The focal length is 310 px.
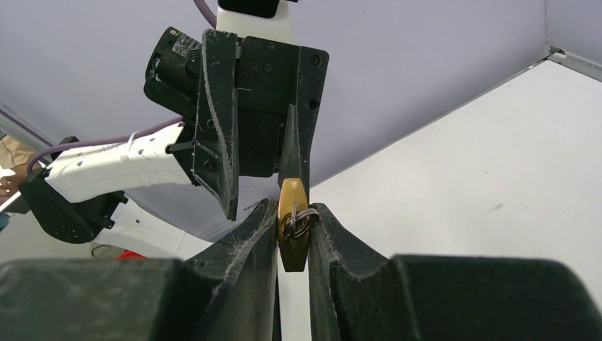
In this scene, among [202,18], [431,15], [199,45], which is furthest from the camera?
[431,15]

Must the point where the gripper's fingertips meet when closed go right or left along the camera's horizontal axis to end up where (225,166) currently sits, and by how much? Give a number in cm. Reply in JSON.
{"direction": "left", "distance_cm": 3.9}

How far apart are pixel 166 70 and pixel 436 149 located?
547 millimetres

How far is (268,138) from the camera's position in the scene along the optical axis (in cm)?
23.0

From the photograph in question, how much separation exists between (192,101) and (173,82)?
0.078 ft

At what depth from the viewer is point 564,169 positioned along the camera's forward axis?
0.469 metres

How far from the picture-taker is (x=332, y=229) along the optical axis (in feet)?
0.337

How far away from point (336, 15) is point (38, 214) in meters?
0.574

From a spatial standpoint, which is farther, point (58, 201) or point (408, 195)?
point (408, 195)

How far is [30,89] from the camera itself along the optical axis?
598 mm

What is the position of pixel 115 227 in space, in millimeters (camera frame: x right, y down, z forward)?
(-271, 87, 449)

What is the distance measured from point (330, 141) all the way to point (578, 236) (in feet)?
1.576

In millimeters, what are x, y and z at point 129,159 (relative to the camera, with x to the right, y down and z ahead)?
(-196, -11, 354)

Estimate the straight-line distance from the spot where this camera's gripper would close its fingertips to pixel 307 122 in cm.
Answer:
7.0

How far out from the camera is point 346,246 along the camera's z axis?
0.088 m

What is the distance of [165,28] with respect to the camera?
0.556 m

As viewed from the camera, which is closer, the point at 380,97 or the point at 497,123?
the point at 497,123

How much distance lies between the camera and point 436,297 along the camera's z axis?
0.031m

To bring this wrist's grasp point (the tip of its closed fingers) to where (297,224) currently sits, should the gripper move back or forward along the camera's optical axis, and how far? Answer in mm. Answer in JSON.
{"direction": "back", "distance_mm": 30}

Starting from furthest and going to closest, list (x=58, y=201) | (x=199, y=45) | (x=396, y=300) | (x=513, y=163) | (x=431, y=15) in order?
(x=431, y=15)
(x=513, y=163)
(x=58, y=201)
(x=199, y=45)
(x=396, y=300)

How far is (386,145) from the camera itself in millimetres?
770

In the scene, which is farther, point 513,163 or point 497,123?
point 497,123

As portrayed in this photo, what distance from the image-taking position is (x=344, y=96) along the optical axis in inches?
26.80

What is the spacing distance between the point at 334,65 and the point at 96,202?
49.2 cm

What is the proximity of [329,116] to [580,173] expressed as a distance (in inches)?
17.74

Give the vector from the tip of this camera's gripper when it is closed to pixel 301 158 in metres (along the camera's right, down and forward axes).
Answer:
(0.004, -0.025, 0.036)

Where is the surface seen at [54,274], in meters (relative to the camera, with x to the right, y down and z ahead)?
(-0.026, 0.011, 0.032)
